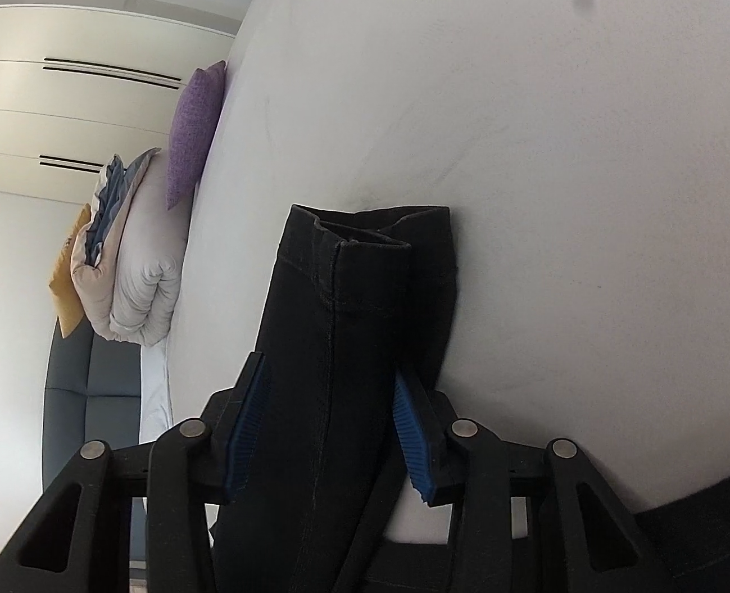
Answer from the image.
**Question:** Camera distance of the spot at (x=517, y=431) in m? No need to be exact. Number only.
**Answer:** 0.1

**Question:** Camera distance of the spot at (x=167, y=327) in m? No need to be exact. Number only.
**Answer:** 1.2

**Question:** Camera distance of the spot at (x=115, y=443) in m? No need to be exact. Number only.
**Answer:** 1.4

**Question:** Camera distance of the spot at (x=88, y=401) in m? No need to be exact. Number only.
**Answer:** 1.4

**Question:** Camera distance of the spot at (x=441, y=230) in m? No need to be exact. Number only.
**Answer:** 0.1

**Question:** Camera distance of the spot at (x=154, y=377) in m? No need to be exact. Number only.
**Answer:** 1.3

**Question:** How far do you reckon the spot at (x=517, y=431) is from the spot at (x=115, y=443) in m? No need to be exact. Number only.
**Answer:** 2.0

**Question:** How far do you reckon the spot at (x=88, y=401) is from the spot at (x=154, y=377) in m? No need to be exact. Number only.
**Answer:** 0.6

